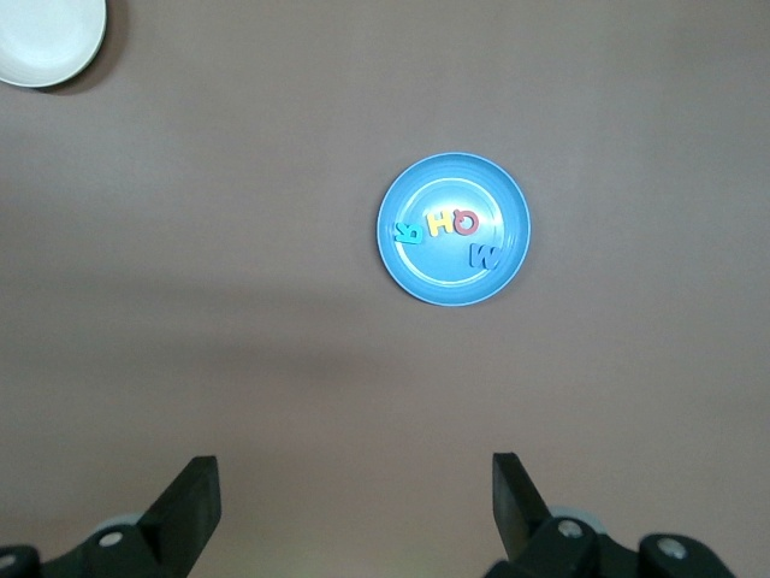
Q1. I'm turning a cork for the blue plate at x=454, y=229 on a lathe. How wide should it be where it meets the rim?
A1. 18.6 cm

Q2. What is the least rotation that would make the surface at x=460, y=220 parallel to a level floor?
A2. 2 degrees

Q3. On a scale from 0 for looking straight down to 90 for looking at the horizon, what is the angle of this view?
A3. 7 degrees

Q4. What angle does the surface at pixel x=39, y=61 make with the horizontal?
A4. 6 degrees

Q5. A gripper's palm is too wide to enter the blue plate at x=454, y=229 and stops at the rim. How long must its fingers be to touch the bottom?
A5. 1.7 cm

